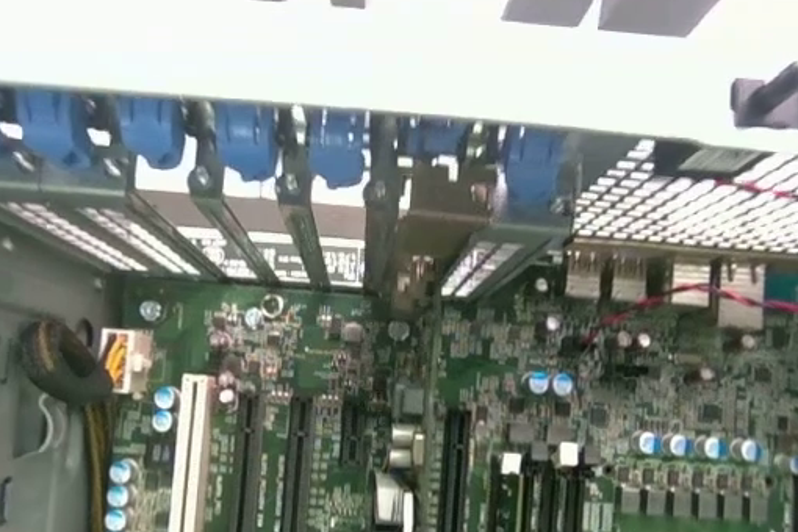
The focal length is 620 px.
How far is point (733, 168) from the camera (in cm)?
11.7
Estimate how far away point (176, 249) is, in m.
0.198
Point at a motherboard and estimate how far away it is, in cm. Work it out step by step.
Location: (596, 454)
Endpoints: (115, 444), (794, 485)
Apparent size = √((794 − 115)² + (485 − 444)²) = 680 px
True size ≈ 27.3 cm
Distance from the camera = focal length × true size / apparent size = 620 × 27.3 / 680 = 24.9 cm
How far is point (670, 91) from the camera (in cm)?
10.1
